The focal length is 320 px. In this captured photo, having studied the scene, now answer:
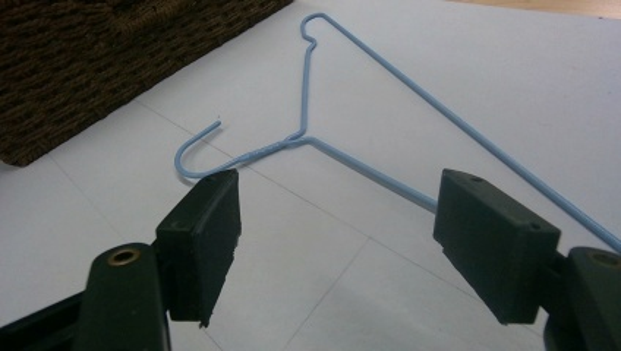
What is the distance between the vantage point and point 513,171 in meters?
0.194

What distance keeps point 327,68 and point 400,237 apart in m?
0.192

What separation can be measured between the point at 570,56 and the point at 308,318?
287 millimetres

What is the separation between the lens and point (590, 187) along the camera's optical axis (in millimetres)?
178

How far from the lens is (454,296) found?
15.3 centimetres

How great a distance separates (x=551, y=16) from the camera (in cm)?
29.8

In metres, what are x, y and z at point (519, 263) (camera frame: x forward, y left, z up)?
(0.068, -0.045, -0.019)

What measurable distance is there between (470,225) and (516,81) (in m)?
0.220

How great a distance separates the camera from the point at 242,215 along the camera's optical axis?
8.12 inches

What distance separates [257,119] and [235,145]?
33 millimetres

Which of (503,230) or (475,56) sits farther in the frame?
(475,56)

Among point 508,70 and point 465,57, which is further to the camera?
point 465,57

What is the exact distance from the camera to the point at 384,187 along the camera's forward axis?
202 millimetres

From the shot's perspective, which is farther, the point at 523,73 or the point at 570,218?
the point at 523,73

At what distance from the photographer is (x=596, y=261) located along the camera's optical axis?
0.063 m

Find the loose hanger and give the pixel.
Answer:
(308,138)

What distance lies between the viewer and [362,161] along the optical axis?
0.219m

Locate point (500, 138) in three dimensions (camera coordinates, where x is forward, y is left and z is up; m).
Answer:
(0.213, -0.128, 0.025)
